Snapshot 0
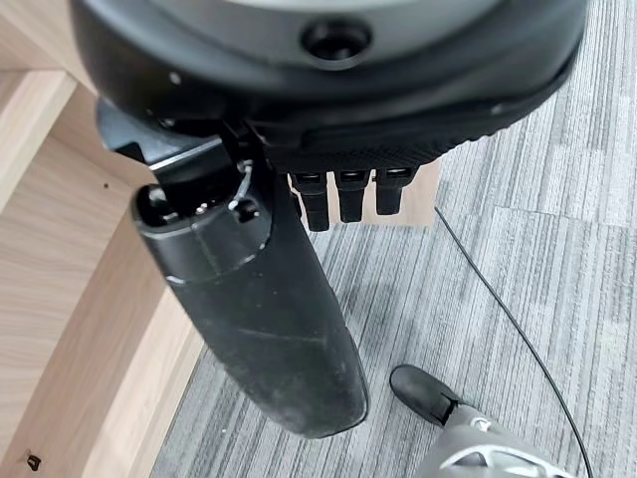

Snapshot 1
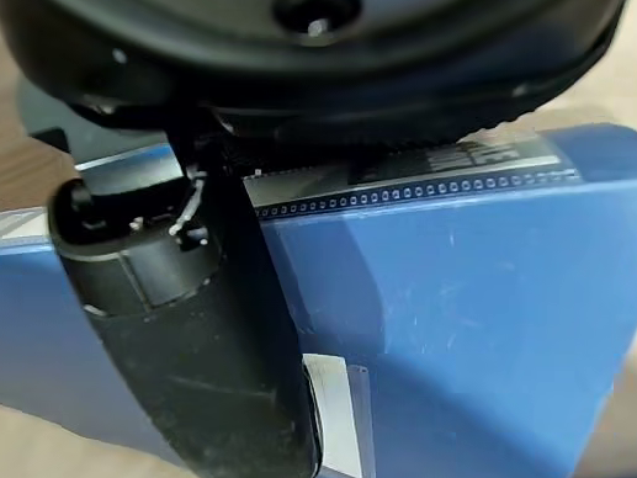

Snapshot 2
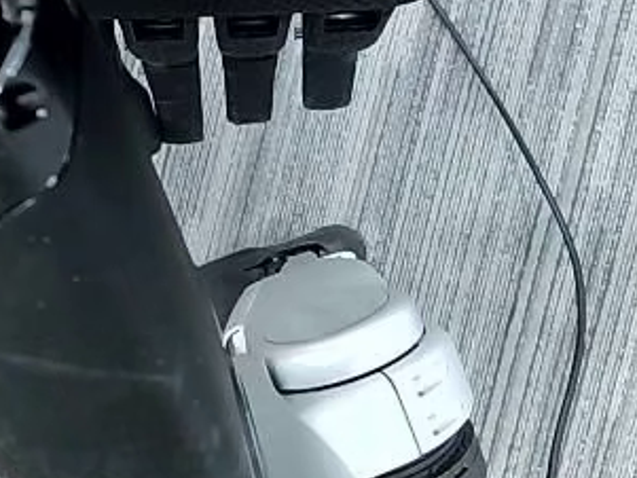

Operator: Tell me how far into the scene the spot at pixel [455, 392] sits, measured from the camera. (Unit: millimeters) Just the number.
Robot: 318
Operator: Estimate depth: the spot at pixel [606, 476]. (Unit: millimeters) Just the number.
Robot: 639
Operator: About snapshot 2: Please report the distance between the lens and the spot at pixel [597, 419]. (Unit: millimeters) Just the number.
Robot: 634
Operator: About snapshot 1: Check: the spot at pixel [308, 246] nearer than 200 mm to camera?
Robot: Yes
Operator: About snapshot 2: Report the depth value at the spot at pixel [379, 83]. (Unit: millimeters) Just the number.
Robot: 594
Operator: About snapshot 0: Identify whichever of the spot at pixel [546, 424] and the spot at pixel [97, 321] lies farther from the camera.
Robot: spot at pixel [97, 321]
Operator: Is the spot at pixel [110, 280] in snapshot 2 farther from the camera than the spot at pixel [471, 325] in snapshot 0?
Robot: No
